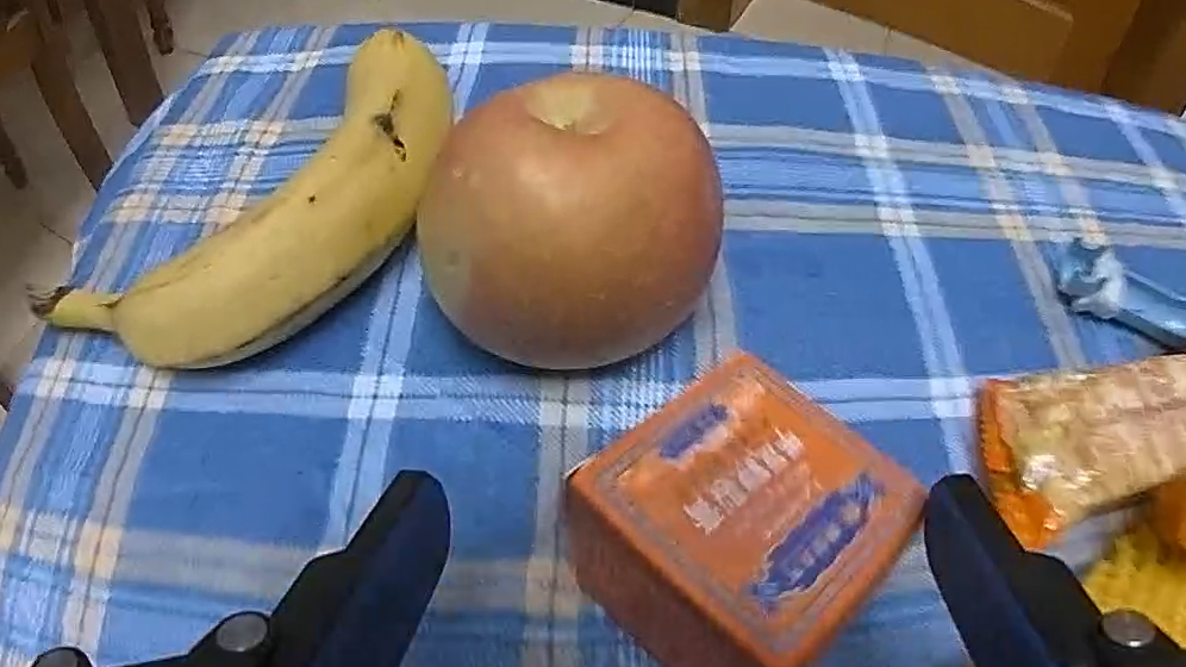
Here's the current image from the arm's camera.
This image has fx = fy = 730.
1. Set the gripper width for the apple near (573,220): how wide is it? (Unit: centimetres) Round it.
About 7 cm.
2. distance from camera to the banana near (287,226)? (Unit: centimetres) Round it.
About 15 cm.
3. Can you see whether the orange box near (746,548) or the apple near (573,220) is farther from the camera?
The apple.
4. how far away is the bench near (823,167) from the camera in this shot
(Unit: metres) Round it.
About 0.24 m.
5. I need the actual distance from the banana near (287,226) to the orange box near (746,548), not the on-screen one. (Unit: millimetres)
About 127 mm.
